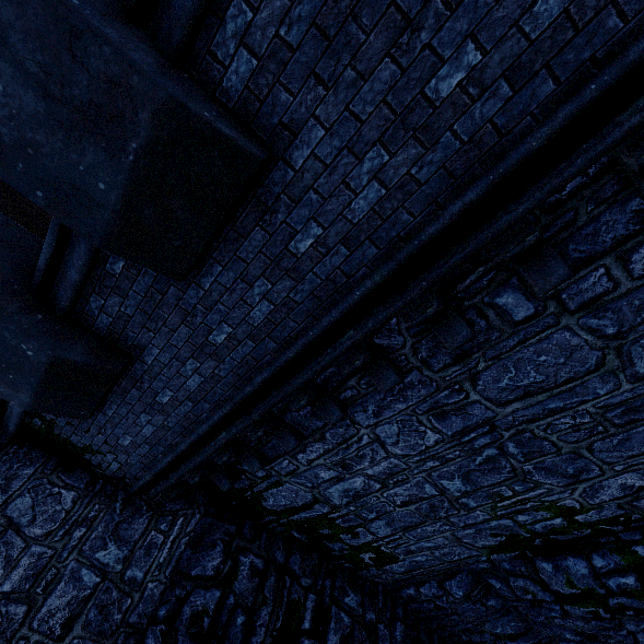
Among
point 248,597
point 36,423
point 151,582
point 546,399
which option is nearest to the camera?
point 546,399

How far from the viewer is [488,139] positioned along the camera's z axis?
2.34 m

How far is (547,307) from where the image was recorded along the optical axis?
3483 mm

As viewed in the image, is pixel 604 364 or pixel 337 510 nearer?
pixel 604 364

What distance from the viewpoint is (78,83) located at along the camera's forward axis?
2113 mm

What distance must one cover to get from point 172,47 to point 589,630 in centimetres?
1036

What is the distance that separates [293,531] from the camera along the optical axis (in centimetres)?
736

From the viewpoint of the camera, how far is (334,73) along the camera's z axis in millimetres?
2293

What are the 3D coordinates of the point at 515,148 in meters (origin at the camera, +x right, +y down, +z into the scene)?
(1.29, -1.15, 2.32)

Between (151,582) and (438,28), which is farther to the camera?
(151,582)

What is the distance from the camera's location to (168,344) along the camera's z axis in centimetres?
401

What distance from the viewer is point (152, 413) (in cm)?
486

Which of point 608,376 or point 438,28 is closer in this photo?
point 438,28

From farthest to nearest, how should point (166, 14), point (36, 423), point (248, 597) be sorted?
1. point (248, 597)
2. point (36, 423)
3. point (166, 14)

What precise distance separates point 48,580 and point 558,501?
7.83 metres

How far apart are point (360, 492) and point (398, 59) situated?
19.7 feet

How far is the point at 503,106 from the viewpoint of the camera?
2.23 meters

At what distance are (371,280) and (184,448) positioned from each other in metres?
3.90

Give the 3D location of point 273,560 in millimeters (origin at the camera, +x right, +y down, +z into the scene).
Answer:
(-988, 4915, 7136)

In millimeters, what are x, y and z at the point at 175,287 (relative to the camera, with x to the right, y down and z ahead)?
(-1460, -342, 3520)

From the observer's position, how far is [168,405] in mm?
4675

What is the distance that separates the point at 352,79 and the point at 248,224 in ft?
4.32

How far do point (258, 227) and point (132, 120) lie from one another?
111cm
